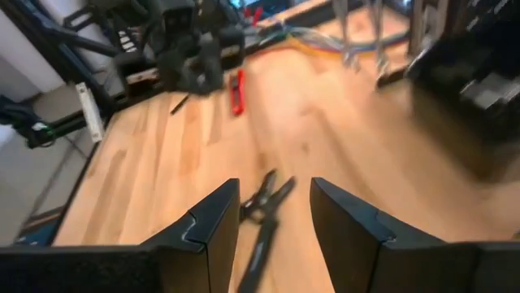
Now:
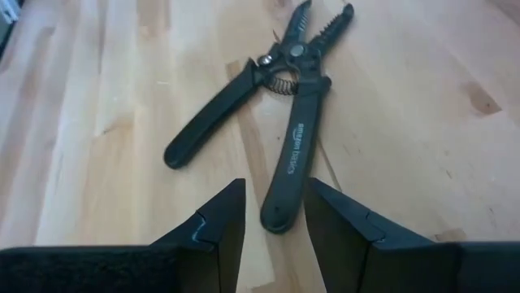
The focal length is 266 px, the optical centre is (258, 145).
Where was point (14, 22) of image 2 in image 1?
[99, 141]
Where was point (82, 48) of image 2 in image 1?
[144, 170]
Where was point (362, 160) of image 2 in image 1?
[286, 267]
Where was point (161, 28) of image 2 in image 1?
[194, 168]
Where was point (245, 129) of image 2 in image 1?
hidden
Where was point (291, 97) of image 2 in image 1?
[259, 226]
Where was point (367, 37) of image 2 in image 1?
[301, 196]
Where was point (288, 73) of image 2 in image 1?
[259, 212]
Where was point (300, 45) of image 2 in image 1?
[266, 197]
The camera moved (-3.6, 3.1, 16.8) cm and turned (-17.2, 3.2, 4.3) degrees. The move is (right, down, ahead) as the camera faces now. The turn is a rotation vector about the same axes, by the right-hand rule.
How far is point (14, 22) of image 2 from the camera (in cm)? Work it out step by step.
Same point in image 1: (99, 141)
Lens distortion: small
With the camera's turn undone = (99, 141) rotated by (17.2, -3.2, -4.3) degrees = (67, 71)
Parallax in x = 67 - 14 = 53 px
Pixels from centre = 67 - 258 = -191 px
Depth = (focal length · move right - pixels from centre · move ahead) / parallax = (266 · (-3.6) - (-191) · 16.8) / 53 = (-957.6 - (-3208.8)) / 53 = 2251.2 / 53 = 42.5 cm
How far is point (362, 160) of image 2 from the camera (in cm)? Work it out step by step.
Same point in image 1: (286, 267)
Lens distortion: small
With the camera's turn undone = (286, 267) rotated by (17.2, -3.2, -4.3) degrees = (275, 178)
Parallax in x = 275 - 362 = -87 px
Pixels from centre = 275 - 258 = 17 px
Depth = (focal length · move right - pixels from centre · move ahead) / parallax = (266 · (-3.6) - 17 · 16.8) / (-87) = (-957.6 - 285.6) / (-87) = -1243.2 / (-87) = 14.3 cm
